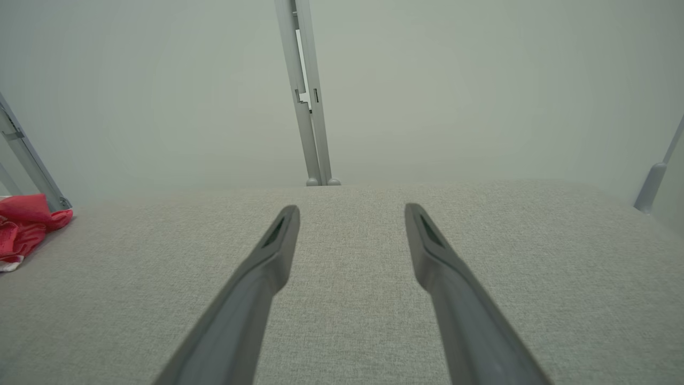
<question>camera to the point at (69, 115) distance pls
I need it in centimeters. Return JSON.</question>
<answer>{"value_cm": 81.6}</answer>
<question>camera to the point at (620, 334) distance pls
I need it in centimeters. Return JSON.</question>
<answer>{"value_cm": 19.6}</answer>
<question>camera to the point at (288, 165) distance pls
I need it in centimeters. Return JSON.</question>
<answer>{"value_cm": 82.2}</answer>
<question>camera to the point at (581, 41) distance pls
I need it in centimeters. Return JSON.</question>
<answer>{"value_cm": 56.9}</answer>
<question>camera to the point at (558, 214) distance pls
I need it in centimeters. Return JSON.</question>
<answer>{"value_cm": 34.3}</answer>
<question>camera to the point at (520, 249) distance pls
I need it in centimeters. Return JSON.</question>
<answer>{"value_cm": 28.8}</answer>
